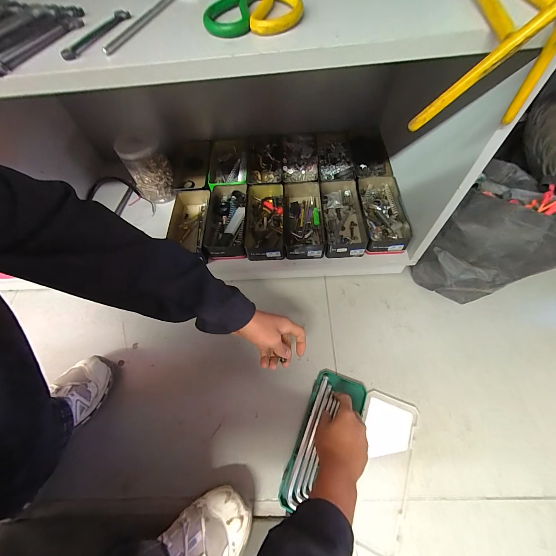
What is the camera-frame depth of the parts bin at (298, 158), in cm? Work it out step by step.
Edges: (300, 134), (300, 182)
Actual size parallel to the image plane ≈ 12.5 cm
Size in pixels = 182 - 134 = 48 px
Focal length ≈ 270 px
Depth = focal length × actual size / size in pixels = 270 × 12.5 / 48 = 70.3 cm
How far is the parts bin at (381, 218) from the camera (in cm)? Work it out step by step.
Edges: (379, 176), (391, 252)
Actual size parallel to the image plane ≈ 17.4 cm
Size in pixels = √((391 - 379)² + (252 - 176)²) = 77 px
Depth = focal length × actual size / size in pixels = 270 × 17.4 / 77 = 61.0 cm
